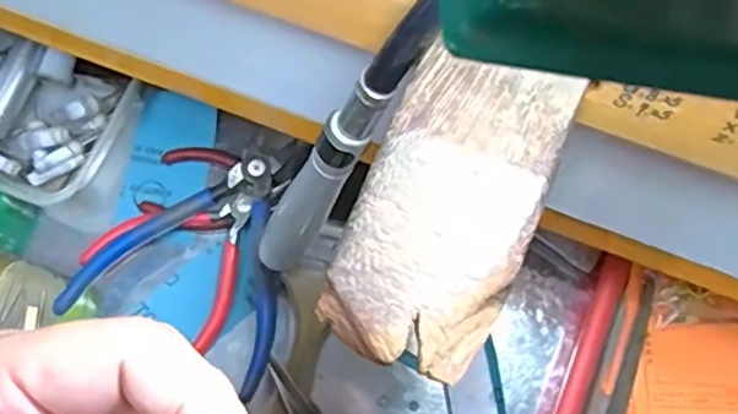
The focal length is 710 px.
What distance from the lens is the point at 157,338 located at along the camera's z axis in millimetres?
165

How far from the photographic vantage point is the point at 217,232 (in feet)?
1.409

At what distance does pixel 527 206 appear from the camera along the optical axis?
18.3 centimetres

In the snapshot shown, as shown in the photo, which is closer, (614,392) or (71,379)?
(71,379)

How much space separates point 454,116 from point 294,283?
231 mm

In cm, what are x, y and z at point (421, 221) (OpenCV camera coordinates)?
(1.3, 0.4, 18.4)

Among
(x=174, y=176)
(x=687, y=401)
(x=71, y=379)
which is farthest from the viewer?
(x=174, y=176)

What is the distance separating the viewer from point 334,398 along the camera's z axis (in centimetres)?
40.6

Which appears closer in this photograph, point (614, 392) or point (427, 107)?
point (427, 107)

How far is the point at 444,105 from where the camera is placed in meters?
0.193

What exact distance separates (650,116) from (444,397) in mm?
236

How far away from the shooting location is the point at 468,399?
1.285 feet

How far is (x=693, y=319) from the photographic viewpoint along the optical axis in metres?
0.392

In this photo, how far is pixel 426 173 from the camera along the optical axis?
0.187 meters

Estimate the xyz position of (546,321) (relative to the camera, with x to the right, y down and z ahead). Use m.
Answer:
(0.102, 0.066, 0.409)

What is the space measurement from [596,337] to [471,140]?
0.761ft

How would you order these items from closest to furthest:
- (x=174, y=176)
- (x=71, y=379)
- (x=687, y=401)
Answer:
(x=71, y=379)
(x=687, y=401)
(x=174, y=176)

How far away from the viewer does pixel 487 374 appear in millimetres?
392

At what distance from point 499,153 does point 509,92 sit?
2.0 cm

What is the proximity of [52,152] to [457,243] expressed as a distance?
32.7cm

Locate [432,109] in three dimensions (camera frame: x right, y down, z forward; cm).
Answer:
(1.7, -2.6, 19.2)

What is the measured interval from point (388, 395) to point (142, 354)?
0.260 m

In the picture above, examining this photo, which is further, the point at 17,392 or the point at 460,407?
the point at 460,407
